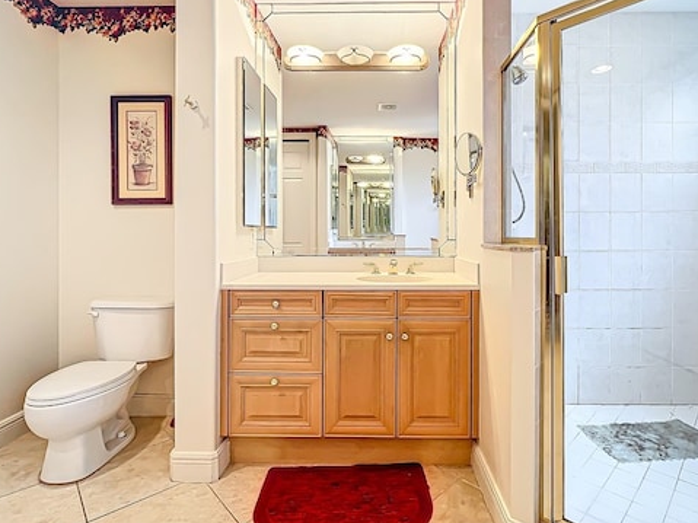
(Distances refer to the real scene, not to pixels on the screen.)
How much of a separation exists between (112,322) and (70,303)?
1.62 ft

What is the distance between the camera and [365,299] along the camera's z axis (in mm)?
1832

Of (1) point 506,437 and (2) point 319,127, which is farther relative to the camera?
(2) point 319,127

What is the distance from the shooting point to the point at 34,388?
1.82 m

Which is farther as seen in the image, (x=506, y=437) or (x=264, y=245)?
(x=264, y=245)

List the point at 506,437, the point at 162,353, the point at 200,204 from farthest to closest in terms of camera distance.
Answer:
the point at 162,353, the point at 200,204, the point at 506,437

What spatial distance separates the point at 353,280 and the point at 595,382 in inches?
61.3

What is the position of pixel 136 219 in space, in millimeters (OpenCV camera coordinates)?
(-1227, -257, 2420)

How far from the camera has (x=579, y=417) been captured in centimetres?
209

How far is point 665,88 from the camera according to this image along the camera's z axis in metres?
2.12

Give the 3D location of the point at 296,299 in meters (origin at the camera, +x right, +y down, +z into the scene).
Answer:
(-0.23, 0.16, 1.85)

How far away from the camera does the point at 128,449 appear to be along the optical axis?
2.13 m

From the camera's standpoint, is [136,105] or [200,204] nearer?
[200,204]

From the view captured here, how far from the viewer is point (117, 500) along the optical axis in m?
1.74

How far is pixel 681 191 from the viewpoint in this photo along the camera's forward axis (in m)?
2.13

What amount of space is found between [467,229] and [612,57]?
1368mm

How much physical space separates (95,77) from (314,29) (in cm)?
130

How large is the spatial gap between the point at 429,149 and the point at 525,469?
1759 millimetres

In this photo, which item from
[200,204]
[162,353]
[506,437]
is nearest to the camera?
[506,437]

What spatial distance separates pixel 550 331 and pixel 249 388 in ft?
4.21

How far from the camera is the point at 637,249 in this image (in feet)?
7.38

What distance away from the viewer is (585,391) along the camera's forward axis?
2.33 metres

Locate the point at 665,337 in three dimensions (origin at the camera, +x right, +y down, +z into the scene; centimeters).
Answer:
(178, 42, 219)
